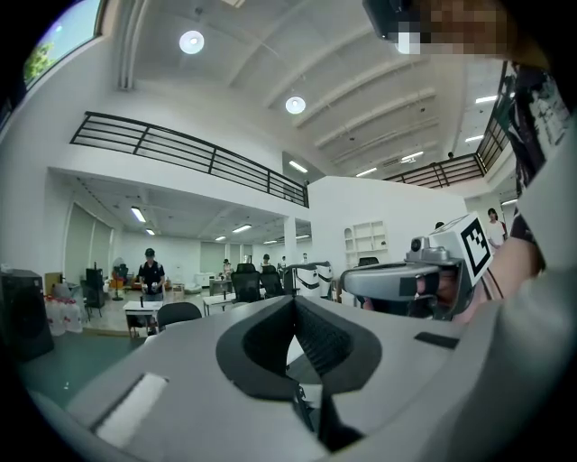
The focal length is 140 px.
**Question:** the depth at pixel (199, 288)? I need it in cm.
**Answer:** About 551 cm.

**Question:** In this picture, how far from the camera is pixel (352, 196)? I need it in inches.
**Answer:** Close to 137 in.

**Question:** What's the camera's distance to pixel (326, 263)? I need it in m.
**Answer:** Maybe 3.59 m.

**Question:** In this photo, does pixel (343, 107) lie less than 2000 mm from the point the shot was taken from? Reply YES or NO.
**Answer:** NO

